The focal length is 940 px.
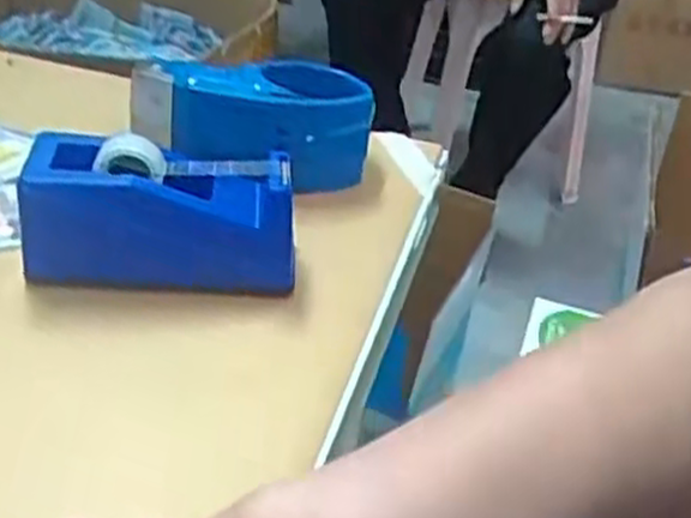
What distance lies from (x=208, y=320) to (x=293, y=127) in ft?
0.524

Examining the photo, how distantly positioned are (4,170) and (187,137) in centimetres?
12.0

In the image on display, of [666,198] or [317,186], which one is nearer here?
[317,186]

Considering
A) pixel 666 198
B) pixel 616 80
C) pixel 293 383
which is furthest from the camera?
pixel 616 80

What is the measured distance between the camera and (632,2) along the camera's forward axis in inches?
74.84

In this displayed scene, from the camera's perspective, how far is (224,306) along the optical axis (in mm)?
518

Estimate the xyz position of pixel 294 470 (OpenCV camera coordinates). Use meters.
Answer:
(-0.028, 0.115, 0.508)

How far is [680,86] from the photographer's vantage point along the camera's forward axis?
2.406m

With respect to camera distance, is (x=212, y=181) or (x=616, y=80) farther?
(x=616, y=80)

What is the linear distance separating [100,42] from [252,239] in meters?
1.108

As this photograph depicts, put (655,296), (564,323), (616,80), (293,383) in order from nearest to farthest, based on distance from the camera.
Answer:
1. (655,296)
2. (293,383)
3. (564,323)
4. (616,80)

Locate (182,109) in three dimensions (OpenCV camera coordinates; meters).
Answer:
(-0.106, -0.097, 0.605)

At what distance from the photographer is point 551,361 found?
1.221ft

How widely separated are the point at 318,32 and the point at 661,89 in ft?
3.187

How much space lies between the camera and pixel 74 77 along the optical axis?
739 millimetres

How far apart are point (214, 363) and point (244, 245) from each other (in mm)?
65

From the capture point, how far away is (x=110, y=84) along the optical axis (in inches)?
28.89

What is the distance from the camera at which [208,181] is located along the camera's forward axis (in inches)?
20.04

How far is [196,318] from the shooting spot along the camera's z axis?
51.1 cm

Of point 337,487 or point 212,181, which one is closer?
point 337,487

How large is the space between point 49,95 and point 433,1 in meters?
1.123

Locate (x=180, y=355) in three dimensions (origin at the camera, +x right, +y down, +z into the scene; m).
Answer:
(-0.089, 0.052, 0.501)

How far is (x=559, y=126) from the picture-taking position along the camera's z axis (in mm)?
1719
